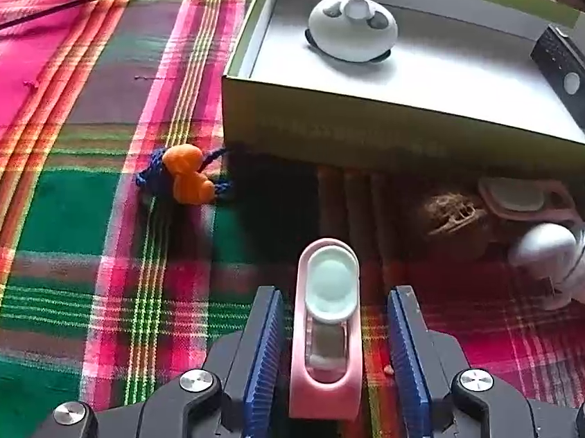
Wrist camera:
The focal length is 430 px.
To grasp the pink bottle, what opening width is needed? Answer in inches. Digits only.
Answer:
0.7
